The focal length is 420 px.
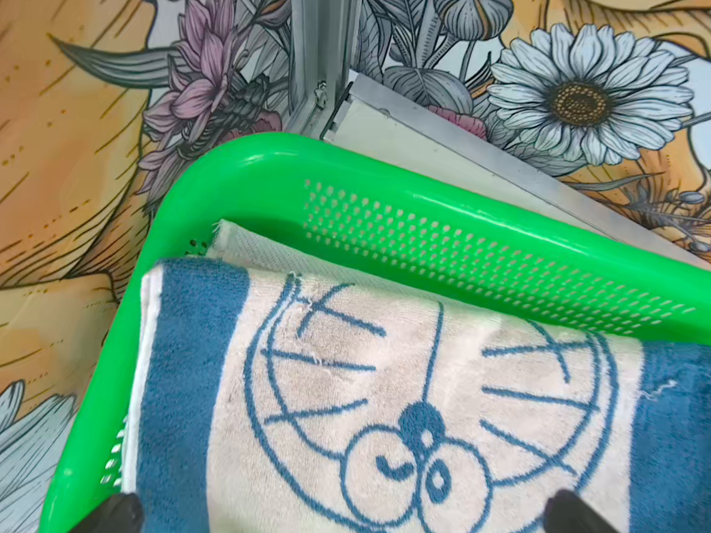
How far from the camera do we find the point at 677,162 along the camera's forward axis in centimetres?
31.0

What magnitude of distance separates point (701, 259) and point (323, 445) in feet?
1.185

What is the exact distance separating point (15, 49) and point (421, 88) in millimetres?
301

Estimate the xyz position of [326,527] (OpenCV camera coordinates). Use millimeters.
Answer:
(-18, 144, 243)

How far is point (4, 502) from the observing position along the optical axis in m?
0.229

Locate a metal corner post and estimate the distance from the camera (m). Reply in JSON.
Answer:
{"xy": [323, 17], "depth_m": 0.306}

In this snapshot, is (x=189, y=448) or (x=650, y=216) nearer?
(x=189, y=448)

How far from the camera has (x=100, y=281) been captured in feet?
0.728

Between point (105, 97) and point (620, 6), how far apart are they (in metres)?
0.268

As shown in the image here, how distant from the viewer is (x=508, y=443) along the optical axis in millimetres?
260

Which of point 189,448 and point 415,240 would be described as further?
point 415,240

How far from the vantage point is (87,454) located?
0.197 m

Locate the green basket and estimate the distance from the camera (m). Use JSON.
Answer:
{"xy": [253, 159], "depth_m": 0.235}

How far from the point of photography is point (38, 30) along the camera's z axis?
0.427 feet

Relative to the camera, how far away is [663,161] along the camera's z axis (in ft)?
1.032

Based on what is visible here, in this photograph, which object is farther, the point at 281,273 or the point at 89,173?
the point at 281,273

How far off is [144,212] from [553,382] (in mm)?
262

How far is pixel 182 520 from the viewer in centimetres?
22.4

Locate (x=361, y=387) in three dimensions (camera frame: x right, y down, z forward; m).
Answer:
(0.003, 0.069, 0.254)
